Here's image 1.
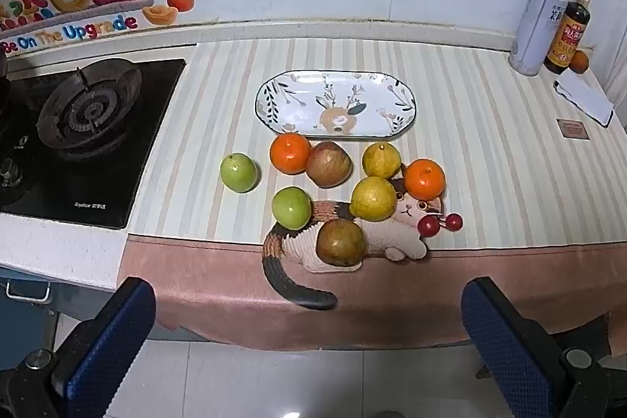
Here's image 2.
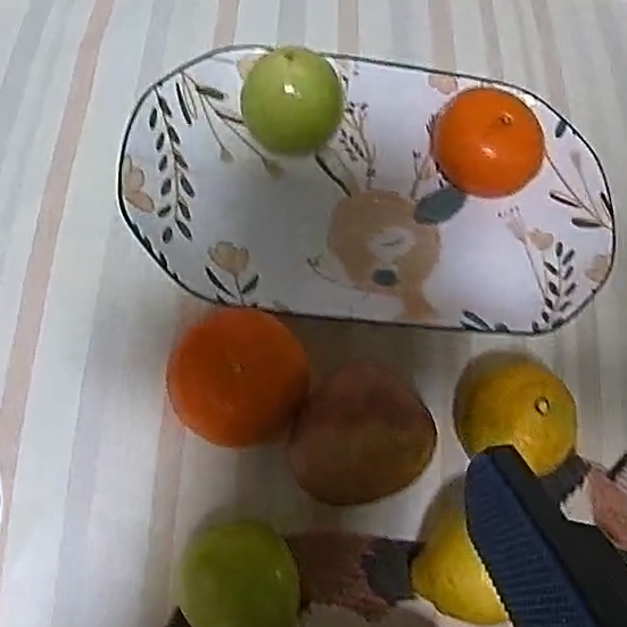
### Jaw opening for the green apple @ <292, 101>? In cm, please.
5.3

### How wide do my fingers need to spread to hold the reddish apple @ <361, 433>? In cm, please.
6.2

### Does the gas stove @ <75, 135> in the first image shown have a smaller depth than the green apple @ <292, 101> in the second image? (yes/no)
no

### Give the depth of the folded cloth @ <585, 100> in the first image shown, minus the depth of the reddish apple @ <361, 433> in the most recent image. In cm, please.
36.7

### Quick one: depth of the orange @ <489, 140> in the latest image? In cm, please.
34.3

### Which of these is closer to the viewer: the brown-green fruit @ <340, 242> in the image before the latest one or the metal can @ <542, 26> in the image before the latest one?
brown-green fruit

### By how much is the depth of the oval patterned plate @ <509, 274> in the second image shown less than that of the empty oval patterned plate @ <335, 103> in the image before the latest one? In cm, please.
29.2

